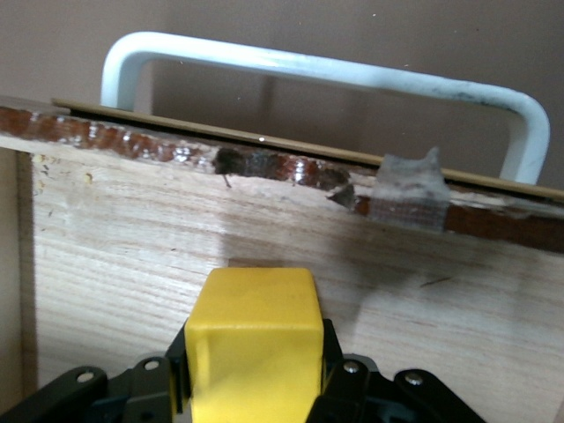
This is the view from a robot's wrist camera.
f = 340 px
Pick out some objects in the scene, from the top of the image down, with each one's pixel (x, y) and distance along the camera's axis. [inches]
- white metal handle: [526, 153]; 4.7 in
- gray tape piece: [412, 193]; 3.7 in
- wooden drawer: [106, 254]; 7.5 in

